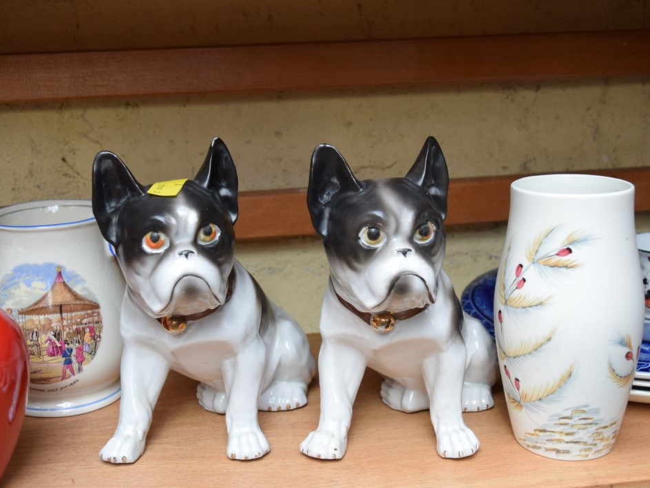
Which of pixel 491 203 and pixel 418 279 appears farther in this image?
pixel 491 203

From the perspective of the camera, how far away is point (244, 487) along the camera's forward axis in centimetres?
69

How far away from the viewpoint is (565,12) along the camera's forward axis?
103 centimetres

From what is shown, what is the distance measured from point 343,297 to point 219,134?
1.15 feet

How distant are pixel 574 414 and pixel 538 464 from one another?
5cm

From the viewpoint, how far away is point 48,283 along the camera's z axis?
78 cm

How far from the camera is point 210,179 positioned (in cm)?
70

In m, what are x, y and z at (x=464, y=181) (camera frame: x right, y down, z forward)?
(0.16, -0.07, 1.01)

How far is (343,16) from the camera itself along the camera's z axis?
3.23 ft

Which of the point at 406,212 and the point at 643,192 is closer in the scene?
the point at 406,212

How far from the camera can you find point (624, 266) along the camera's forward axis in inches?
26.5

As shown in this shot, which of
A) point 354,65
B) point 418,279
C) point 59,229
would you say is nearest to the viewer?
point 418,279

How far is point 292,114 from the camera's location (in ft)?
3.27

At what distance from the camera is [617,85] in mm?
1074

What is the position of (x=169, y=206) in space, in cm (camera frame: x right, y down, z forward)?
(-12, -3, 65)

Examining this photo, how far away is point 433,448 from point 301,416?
0.14 m

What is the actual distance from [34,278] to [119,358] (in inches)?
4.6

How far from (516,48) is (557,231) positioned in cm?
38

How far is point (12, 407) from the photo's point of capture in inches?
25.8

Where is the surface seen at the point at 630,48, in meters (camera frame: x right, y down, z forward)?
(0.36, -0.23, 1.01)

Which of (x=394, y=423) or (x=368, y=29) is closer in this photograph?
(x=394, y=423)

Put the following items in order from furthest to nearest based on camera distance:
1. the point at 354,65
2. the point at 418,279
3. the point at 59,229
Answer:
the point at 354,65, the point at 59,229, the point at 418,279

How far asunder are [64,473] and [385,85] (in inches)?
21.8
